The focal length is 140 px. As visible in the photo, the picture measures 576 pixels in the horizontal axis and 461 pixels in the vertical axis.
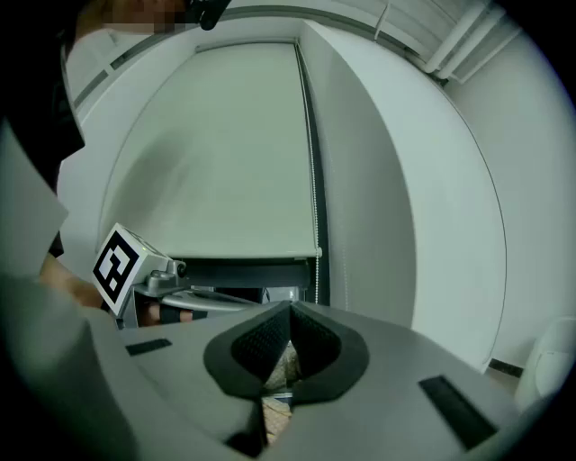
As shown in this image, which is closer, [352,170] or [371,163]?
[371,163]

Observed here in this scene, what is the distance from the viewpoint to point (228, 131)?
14.13 inches

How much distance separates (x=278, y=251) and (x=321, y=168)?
25.6cm

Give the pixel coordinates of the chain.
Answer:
(313, 180)

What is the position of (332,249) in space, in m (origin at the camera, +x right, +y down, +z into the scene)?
(0.101, 0.046, 0.308)

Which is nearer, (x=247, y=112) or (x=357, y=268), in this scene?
(x=357, y=268)

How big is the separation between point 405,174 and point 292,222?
0.792 feet

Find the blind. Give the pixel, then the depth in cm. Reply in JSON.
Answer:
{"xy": [224, 152], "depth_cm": 34.6}

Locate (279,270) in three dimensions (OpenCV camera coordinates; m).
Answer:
(-0.027, 0.109, 0.357)

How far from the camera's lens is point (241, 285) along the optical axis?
1.120 ft

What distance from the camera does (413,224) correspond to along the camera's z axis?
0.342ft

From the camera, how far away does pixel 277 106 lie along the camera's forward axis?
38.6cm

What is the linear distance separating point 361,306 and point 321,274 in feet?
0.45

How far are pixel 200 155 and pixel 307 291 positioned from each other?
524 millimetres

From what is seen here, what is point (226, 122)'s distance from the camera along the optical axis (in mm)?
367

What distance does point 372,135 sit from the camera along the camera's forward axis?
0.15 meters

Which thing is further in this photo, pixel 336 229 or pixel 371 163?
pixel 336 229

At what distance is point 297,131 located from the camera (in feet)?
1.20

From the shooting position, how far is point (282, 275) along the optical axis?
0.36 m
